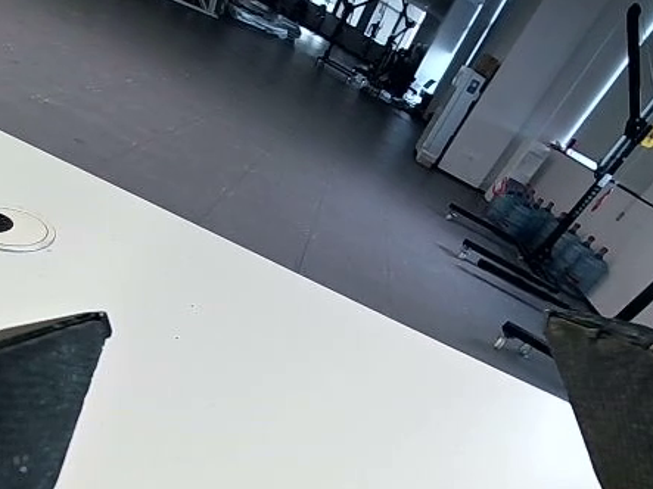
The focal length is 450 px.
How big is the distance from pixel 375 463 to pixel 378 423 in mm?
39

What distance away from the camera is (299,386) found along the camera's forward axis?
33.7 centimetres

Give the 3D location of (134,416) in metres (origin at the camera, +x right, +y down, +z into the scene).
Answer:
(-0.113, 0.101, 0.251)

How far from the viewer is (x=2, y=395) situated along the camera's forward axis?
0.205 ft

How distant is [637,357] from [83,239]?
0.39 meters

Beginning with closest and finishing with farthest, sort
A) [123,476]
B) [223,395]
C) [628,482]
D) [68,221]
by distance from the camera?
[628,482] → [123,476] → [223,395] → [68,221]

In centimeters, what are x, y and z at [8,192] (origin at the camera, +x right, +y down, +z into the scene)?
(-26.5, -4.3, 37.5)

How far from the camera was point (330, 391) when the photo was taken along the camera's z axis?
1.147ft

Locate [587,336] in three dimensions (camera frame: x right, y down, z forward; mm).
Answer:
(49, 17, 84)

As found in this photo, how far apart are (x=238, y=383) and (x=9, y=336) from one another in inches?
10.08

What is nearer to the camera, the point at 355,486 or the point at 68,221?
the point at 355,486

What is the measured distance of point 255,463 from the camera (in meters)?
0.26

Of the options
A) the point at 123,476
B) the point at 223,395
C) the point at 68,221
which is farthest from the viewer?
the point at 68,221

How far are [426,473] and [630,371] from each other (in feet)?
0.96

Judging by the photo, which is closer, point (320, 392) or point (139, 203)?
point (320, 392)

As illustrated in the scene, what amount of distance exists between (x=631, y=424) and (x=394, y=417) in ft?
1.01

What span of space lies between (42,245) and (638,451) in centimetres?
38.1

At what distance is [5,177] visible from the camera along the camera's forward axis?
1.274 ft

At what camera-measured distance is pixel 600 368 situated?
0.261 feet

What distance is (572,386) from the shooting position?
3.45 inches

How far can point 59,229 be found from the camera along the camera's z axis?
365mm

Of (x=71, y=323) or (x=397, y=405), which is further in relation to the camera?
(x=397, y=405)

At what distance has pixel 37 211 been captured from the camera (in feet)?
1.22
